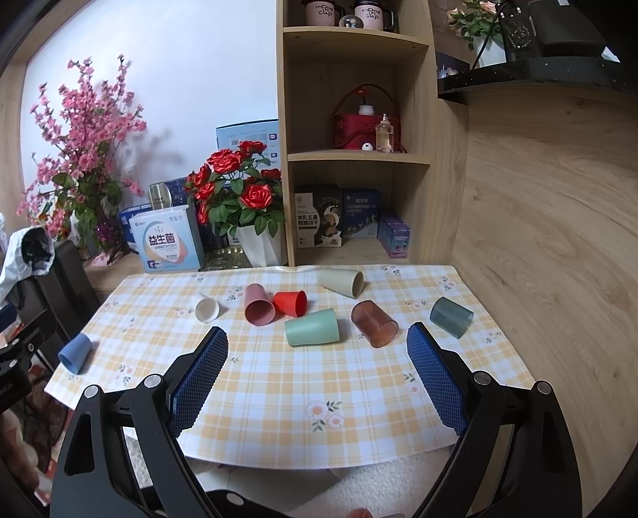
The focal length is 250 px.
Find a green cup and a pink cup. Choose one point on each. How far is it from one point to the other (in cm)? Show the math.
Green cup: pixel (318, 328), depth ≈ 47.3 cm
Pink cup: pixel (260, 312), depth ≈ 57.8 cm
Difference across the image ≈ 13.8 cm
Depth difference = 57.8 − 47.3 = 10.5 cm
Straight-line distance = √(difference across the image² + depth difference²) = √(13.8² + 10.5²) = 17.3 cm
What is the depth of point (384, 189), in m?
0.982
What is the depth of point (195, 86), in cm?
74.3
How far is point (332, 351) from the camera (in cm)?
48.6
